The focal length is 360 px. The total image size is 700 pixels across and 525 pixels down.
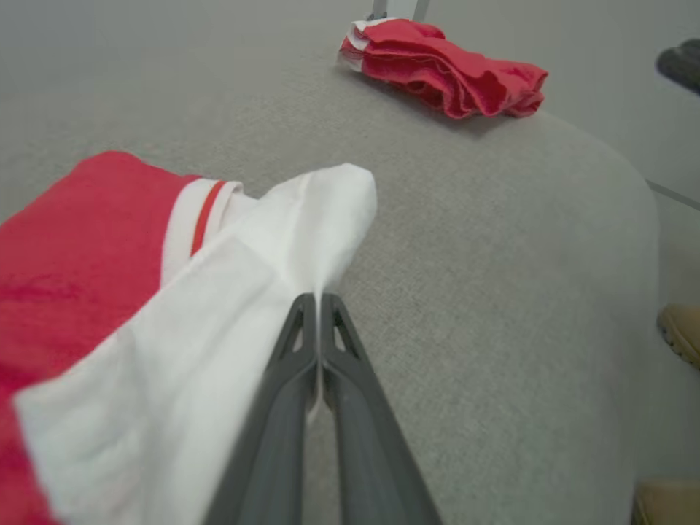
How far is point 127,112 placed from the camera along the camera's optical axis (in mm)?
253

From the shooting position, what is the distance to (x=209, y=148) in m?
0.239

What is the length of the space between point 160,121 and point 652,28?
3.161 feet

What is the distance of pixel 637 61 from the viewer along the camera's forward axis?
77.4 centimetres

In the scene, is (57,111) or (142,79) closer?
(57,111)

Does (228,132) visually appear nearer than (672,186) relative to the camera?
Yes

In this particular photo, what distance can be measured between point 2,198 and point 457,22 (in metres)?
0.954

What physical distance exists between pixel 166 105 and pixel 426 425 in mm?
286

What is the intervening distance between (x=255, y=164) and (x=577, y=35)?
2.954 ft

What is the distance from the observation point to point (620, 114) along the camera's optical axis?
0.843 m

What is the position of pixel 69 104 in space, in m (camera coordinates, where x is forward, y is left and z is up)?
(0.246, 0.206, 0.117)

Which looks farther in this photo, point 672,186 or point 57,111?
point 672,186

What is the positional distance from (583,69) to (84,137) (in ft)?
3.240

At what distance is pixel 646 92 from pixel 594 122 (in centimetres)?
10.7

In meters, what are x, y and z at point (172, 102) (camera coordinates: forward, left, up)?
(0.274, 0.140, 0.127)

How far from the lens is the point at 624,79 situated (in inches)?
31.61

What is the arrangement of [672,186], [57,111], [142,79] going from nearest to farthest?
[57,111]
[142,79]
[672,186]

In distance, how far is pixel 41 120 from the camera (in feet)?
0.742

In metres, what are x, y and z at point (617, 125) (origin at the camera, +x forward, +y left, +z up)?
(0.852, -0.622, 0.318)

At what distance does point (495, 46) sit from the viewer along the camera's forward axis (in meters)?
0.865

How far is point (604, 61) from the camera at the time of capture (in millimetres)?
800

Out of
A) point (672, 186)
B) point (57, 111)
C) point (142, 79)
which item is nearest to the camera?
point (57, 111)

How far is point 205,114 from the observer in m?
0.267
